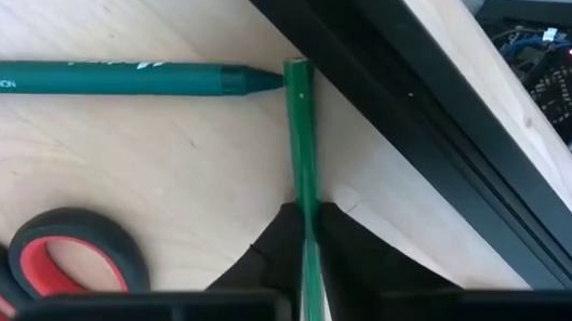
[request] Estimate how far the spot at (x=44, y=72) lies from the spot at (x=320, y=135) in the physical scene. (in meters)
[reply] 0.064 meters
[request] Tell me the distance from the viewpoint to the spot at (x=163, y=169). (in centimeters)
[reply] 8.5 centimeters
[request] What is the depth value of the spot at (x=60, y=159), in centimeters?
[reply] 8.5 centimeters
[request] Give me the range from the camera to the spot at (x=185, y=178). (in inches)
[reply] 3.4 inches
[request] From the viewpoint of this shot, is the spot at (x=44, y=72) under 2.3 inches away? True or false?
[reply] False
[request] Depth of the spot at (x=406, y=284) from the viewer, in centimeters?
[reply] 6.0 centimeters
